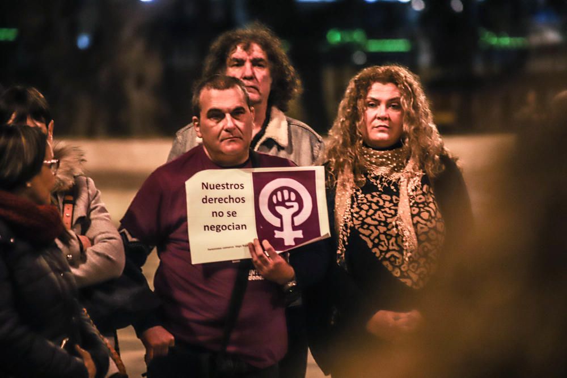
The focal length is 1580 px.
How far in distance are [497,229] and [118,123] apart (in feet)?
149

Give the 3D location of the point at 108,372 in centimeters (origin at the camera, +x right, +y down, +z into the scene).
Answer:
(-59, 62, 534)

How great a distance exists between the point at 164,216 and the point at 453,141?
38.8 metres

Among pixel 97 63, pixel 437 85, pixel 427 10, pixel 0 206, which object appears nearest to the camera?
pixel 0 206

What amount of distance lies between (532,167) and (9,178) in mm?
2734

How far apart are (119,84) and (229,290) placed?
4061 centimetres

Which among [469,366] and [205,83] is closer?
[469,366]

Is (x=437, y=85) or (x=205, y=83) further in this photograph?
(x=437, y=85)

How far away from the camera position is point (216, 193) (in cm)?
565

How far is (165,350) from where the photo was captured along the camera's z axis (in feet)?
19.0

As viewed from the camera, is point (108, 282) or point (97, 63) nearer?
point (108, 282)

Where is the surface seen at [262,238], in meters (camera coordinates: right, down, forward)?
(-0.08, 0.18, 5.63)

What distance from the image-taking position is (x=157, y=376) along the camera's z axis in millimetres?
5918

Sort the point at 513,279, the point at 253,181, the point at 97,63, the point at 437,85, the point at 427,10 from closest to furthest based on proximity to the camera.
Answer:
the point at 513,279 < the point at 253,181 < the point at 97,63 < the point at 437,85 < the point at 427,10

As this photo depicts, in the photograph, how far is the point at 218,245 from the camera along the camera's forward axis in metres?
5.57

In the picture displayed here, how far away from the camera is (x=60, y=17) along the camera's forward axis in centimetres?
4475

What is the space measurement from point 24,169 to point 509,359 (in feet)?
8.73

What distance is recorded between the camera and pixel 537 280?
6.98 ft

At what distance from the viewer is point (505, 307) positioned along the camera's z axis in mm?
2168

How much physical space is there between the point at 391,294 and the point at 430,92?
51.7 m

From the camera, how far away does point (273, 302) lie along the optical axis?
19.4 feet

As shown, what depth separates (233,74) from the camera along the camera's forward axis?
748cm

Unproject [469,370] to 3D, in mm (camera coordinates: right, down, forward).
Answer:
(267, 261, 2262)
